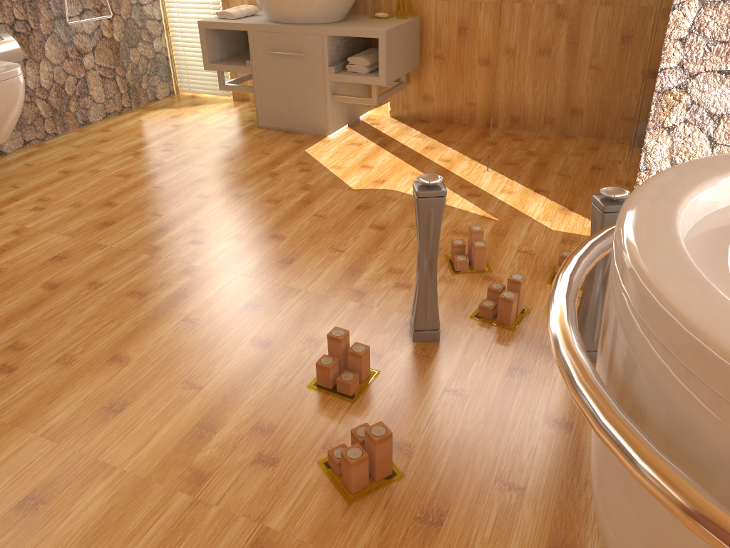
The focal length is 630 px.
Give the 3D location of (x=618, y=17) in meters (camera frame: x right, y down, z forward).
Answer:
(1.14, -1.15, 2.84)

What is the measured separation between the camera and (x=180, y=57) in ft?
14.1

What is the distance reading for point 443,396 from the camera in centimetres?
160

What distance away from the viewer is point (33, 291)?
2.09 metres

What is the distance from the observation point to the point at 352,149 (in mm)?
3301

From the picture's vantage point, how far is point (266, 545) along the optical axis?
48.2 inches

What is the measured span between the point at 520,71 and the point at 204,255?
61.6 inches

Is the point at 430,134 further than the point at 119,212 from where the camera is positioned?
Yes

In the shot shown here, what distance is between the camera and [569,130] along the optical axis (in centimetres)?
301

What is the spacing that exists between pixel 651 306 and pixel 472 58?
9.99ft

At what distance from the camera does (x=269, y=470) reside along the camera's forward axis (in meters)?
1.39

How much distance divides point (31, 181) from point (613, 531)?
9.69 feet

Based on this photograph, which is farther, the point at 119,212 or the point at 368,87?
the point at 368,87

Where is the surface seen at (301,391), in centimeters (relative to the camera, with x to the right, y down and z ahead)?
(-16, 30, 162)

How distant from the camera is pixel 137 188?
2.87 meters

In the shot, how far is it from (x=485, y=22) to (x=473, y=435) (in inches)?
101

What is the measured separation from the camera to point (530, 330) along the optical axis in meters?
1.84

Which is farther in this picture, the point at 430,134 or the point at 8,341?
the point at 430,134

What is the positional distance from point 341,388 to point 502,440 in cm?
41

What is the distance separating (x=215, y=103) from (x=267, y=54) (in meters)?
0.90

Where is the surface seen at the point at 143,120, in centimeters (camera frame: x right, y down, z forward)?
(-135, -94, 386)

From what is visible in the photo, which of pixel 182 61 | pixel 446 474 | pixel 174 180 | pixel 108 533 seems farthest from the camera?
pixel 182 61

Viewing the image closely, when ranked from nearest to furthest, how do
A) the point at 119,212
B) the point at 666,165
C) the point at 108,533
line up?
the point at 108,533
the point at 666,165
the point at 119,212
